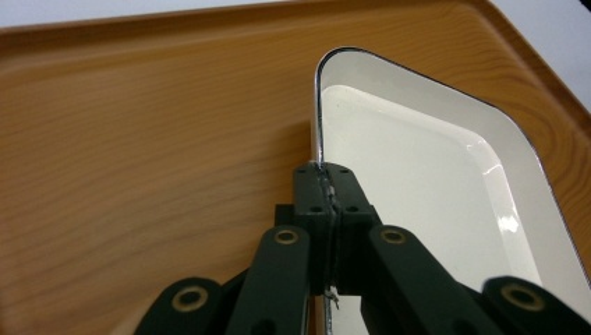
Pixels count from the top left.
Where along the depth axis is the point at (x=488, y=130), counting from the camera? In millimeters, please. about 218 mm
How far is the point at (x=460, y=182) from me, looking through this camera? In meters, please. about 0.202 m
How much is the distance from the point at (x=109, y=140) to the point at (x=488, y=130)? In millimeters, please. about 258 mm
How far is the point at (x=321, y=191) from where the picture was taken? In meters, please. about 0.092 m
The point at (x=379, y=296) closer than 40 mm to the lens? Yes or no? no
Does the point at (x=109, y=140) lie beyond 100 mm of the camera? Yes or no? yes
